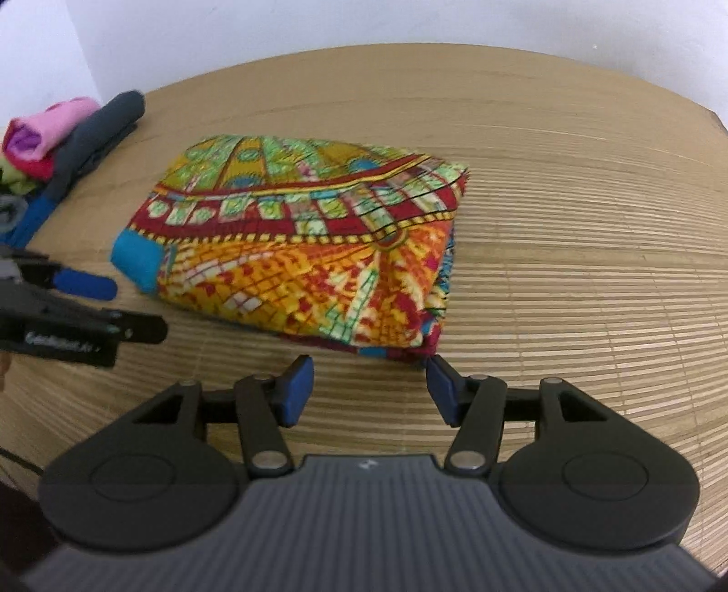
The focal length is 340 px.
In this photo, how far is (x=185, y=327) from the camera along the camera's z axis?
0.192 meters

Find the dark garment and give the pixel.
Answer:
[100, 132]

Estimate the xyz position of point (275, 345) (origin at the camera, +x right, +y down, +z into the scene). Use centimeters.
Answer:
(-5.2, 1.6, 17.7)

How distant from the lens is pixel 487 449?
64 millimetres

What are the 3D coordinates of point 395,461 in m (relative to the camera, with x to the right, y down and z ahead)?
(0.005, 0.028, 0.061)

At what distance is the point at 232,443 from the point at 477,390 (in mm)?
115

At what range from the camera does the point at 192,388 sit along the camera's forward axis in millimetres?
87

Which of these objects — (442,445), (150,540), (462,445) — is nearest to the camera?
(150,540)

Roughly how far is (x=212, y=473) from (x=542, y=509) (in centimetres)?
6.0

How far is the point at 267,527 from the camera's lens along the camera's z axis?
4.4cm

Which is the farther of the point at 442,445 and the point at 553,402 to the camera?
the point at 442,445

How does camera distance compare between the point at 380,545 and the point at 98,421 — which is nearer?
the point at 380,545

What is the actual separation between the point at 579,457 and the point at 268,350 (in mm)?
155

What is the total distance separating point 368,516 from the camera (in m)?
0.047

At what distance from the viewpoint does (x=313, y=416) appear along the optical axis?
151 millimetres

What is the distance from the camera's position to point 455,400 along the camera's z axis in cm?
9.9

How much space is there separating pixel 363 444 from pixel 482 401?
0.237 feet

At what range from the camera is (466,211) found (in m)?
0.218
